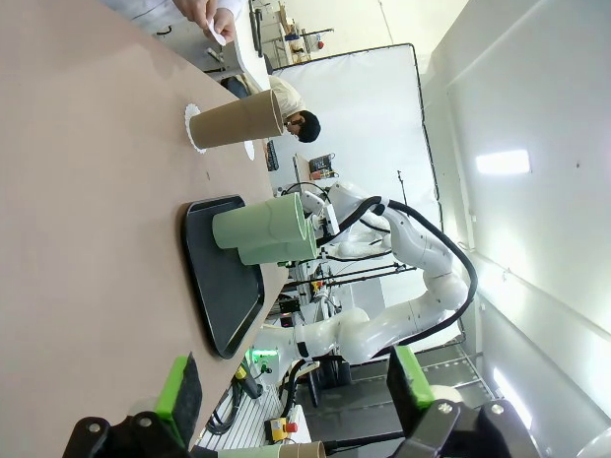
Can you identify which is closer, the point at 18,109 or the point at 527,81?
the point at 18,109

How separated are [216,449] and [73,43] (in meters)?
0.841

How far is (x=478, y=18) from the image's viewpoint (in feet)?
8.849

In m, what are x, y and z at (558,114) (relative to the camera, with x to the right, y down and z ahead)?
(1.762, -0.803, 1.957)

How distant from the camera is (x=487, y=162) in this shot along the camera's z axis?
128.99 inches

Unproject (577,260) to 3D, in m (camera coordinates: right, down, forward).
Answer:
(1.913, 0.213, 1.993)

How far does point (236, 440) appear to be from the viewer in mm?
824

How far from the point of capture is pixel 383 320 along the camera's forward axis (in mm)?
1040

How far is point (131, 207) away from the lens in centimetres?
39.1

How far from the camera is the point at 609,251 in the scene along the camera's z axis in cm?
162.0

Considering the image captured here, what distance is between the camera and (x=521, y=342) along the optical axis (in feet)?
9.575

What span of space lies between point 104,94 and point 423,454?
44.9 centimetres

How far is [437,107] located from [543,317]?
2.785 meters

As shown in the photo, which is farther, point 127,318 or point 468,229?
point 468,229

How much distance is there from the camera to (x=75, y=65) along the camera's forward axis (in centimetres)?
30.2

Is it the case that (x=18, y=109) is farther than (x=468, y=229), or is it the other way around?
(x=468, y=229)

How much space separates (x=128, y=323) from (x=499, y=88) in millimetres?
3362

